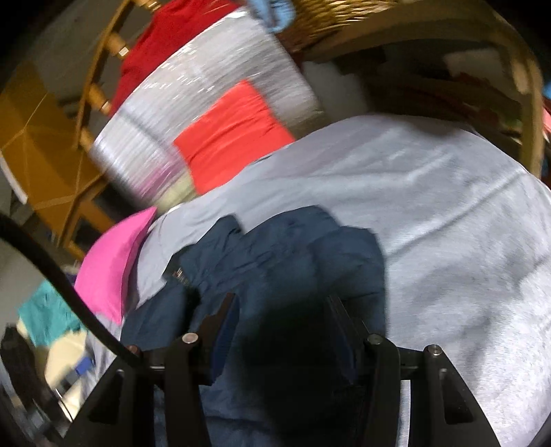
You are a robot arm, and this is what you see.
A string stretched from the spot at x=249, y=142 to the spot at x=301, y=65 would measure 0.431 meters.
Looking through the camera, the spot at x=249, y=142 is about 0.672 meters away.
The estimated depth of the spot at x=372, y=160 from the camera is 0.326 meters.
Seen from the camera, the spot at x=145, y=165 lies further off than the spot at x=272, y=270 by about 0.575 meters.
